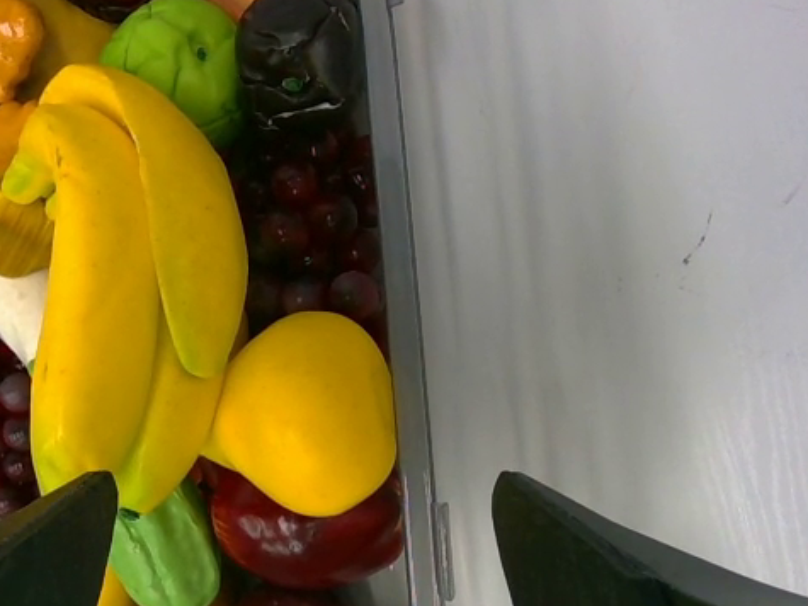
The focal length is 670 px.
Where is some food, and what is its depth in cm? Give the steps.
Position in the image: (176, 43)
Edges: (131, 13), (238, 93)
Apparent size = sqrt((238 - 131)^2 + (93 - 13)^2) = 134 px
True size ≈ 5.3 cm
Depth = focal length * true size / apparent size = 670 * 5.3 / 134 = 26.5 cm
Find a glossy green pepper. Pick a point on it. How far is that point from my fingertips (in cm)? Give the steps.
Where the fingertips would meet: at (301, 487), depth ≈ 14.9 cm
Glossy green pepper: at (164, 559), depth ≈ 27.9 cm
Ahead = object depth - fingertip depth = 27.9 - 14.9 = 13.0 cm
Right of the fingertips ≈ -5.9 cm
Down from the fingertips ≈ 4.7 cm
Distance = sqrt(ahead^2 + right^2 + down^2) = sqrt(13.0^2 + (-5.9)^2 + 4.7^2) = 15.0 cm
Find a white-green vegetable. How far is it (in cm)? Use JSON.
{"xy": [9, 303], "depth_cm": 31.4}
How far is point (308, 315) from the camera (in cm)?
24.4
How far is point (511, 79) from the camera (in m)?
0.31
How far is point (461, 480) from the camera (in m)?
0.32
